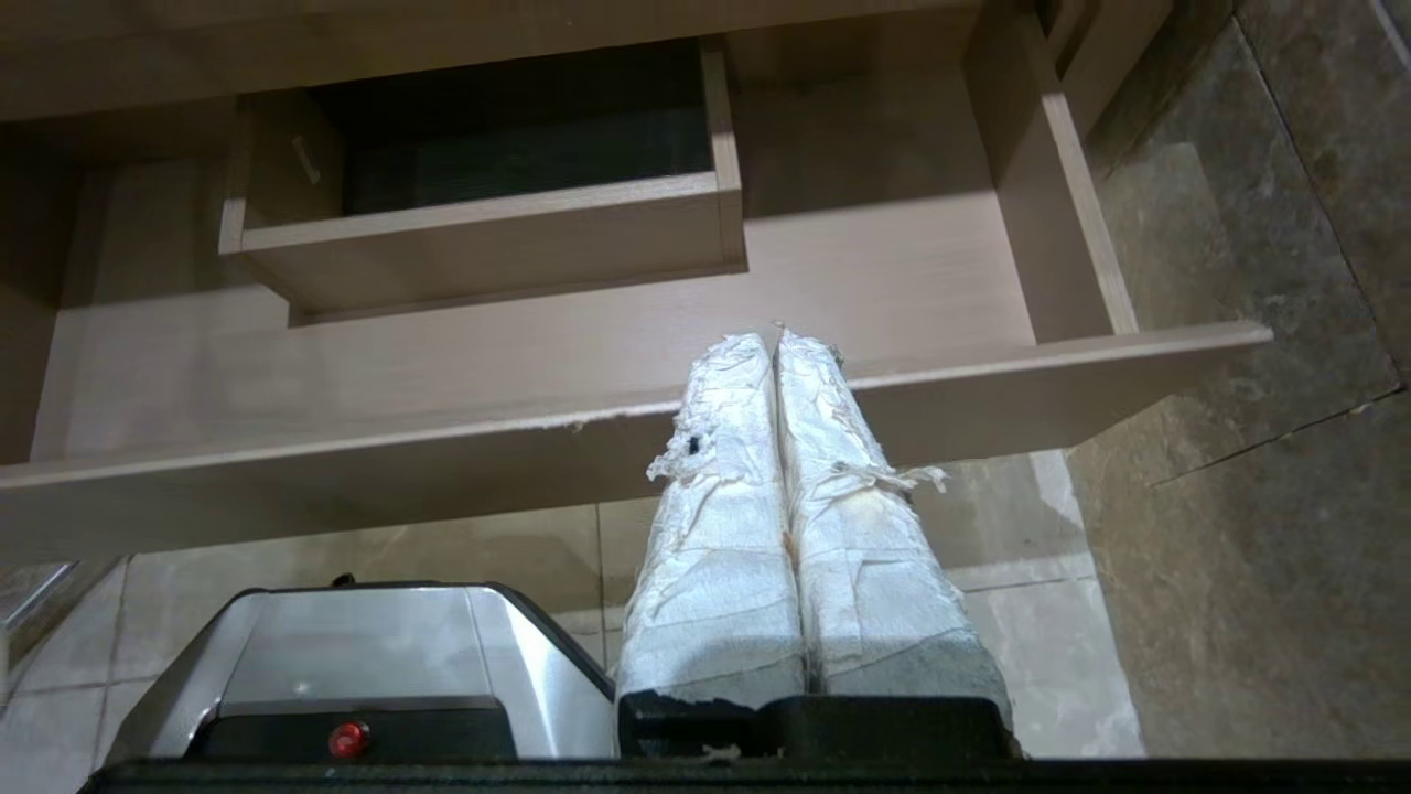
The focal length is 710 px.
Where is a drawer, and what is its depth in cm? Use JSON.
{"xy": [516, 178], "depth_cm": 74.3}
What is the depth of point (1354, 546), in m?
0.46
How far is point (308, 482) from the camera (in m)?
0.47
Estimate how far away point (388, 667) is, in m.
0.57
